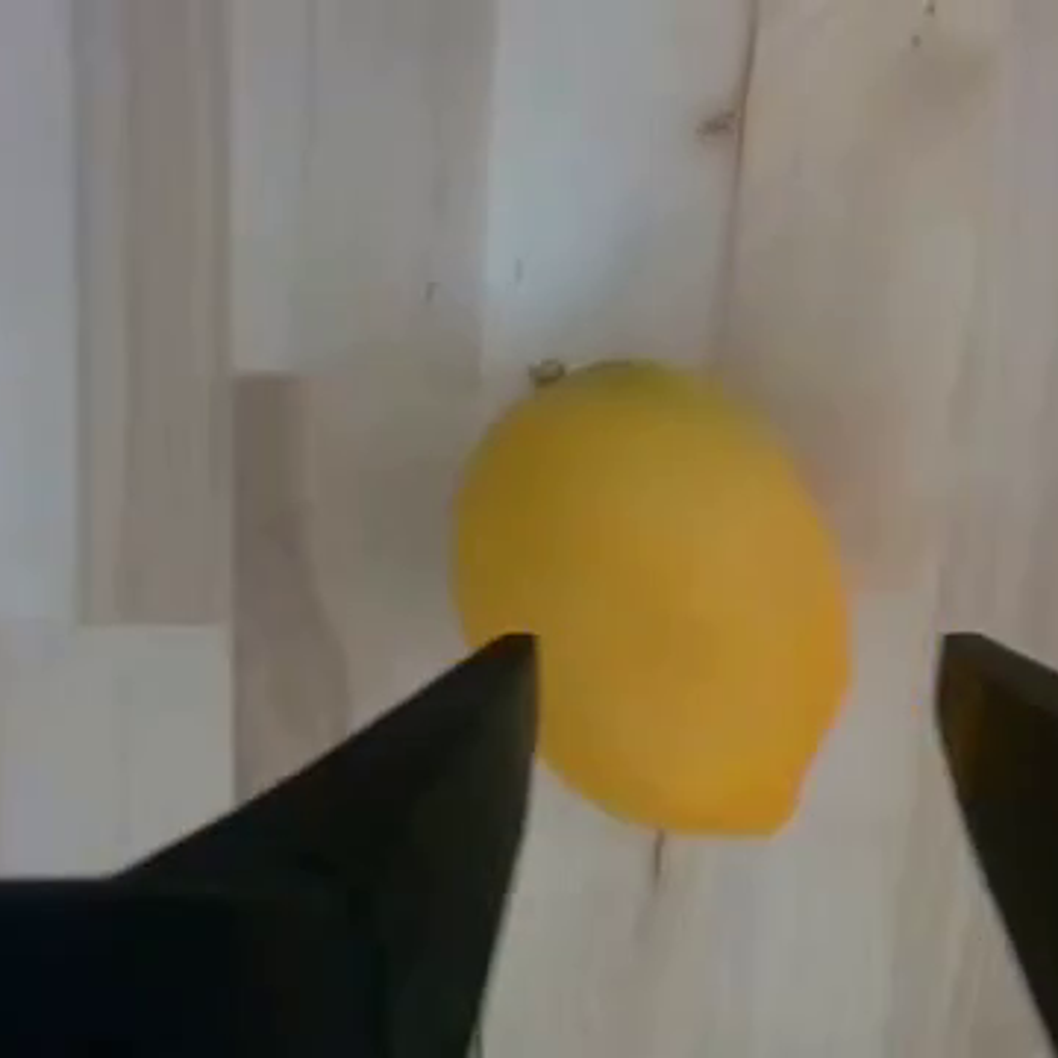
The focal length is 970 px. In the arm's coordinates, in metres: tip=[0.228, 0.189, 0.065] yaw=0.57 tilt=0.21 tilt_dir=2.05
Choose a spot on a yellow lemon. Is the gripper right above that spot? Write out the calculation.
Yellow lemon: at (648, 553)
Going straight down, the gripper lands at: (744, 626)
Error right in the image ≈ -0.013 m
Error up in the image ≈ 0.011 m
Image right, in the arm's axes = (cos(yaw), sin(yaw)) = (cos(0.57), sin(0.57)) = (0.842, 0.540)
Image up, in the arm's axes = (-sin(yaw), cos(yaw)) = (-0.540, 0.842)
Move = error right × image right + error up × image up = -0.013 × (0.842, 0.540) + 0.011 × (-0.540, 0.842) = (-0.017, 0.002) m
New position = tip + move = (0.228, 0.189) + (-0.017, 0.002) = (0.211, 0.191) m
Length of the move = √((-0.017)² + 0.002²) = 0.017 m
Lined up (within 0.02 m)? 0.017 < 0.02, so yes
